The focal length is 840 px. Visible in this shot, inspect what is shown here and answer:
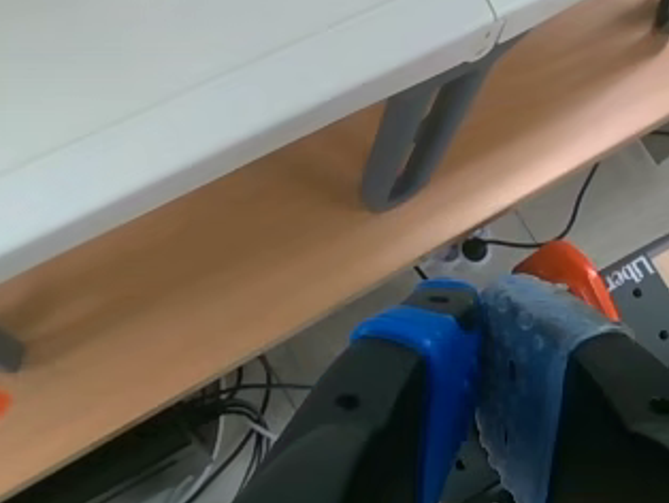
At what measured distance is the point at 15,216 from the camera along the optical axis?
269 mm

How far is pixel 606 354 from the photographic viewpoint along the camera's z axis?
10.1 centimetres

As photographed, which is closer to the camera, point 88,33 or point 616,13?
point 88,33

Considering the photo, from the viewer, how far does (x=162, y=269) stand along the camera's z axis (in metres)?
0.495

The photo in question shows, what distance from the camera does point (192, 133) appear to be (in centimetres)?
28.2

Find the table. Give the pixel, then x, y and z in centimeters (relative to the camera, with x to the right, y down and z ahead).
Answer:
(143, 39), at (-6.3, -7.1, 29.0)

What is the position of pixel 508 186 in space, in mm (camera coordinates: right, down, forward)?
(112, -42, 535)

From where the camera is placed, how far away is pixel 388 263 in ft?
1.678

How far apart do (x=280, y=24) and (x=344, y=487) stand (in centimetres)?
24.2

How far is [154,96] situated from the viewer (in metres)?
0.285

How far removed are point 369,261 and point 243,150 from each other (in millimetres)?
227

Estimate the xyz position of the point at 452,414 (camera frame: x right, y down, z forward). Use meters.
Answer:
(0.017, 0.024, 0.120)

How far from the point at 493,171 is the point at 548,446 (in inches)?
17.33

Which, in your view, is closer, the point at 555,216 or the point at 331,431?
the point at 331,431

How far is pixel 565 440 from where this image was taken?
0.342ft

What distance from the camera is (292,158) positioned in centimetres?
52.1

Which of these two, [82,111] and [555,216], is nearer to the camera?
[82,111]

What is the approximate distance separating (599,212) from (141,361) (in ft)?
3.239
